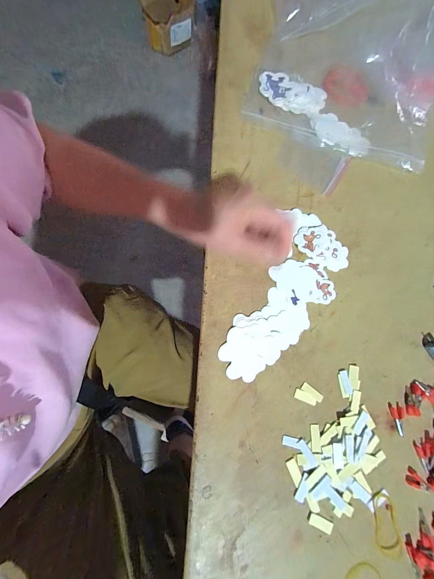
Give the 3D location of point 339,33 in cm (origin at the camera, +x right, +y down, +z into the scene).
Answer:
(21.6, -45.2, 43.0)

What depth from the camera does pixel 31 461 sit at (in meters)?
0.299

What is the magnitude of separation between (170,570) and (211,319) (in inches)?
13.79

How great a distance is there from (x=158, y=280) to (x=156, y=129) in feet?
2.526

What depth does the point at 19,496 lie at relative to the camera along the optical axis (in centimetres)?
37.1

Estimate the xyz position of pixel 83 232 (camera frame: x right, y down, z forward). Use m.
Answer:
(-0.586, -0.252, 1.068)

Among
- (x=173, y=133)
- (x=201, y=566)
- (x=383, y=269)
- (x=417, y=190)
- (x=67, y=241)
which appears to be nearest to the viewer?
(x=201, y=566)

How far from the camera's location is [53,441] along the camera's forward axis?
326 millimetres

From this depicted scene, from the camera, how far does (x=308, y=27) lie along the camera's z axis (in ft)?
1.414

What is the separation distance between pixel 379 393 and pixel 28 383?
41.2 centimetres

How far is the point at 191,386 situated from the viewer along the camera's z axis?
0.367 metres

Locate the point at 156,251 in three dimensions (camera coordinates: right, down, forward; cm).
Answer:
(-27.7, -17.1, 110.9)

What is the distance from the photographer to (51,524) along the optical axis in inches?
13.69

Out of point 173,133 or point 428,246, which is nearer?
point 428,246

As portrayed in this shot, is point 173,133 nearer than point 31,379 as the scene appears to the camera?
No

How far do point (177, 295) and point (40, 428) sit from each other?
2.492ft

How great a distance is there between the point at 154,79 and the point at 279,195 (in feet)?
4.773

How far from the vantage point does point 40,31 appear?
1281mm

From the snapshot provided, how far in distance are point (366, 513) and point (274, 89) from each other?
59.5 centimetres

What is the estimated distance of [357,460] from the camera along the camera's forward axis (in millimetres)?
281

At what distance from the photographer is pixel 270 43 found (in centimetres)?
42.7

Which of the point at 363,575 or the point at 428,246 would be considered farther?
the point at 428,246

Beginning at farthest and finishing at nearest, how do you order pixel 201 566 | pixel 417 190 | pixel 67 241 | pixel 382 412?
pixel 67 241 > pixel 417 190 > pixel 382 412 > pixel 201 566
